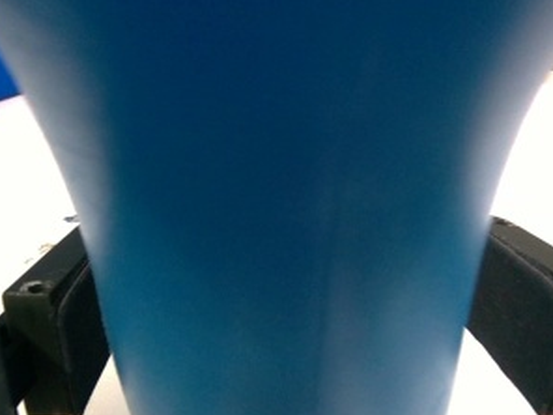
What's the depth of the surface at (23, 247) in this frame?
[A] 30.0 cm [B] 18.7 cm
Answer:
B
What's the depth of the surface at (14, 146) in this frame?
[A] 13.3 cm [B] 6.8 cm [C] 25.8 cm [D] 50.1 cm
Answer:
C
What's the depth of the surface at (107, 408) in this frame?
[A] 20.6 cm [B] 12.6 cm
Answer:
B
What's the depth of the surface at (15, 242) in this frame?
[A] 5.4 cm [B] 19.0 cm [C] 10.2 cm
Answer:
B
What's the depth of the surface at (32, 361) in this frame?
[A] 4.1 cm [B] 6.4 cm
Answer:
B
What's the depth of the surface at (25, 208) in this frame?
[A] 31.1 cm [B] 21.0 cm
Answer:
B
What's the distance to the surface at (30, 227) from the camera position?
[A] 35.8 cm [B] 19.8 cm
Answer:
B
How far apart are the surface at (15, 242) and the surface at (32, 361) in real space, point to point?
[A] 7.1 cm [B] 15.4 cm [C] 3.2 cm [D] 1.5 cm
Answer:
B
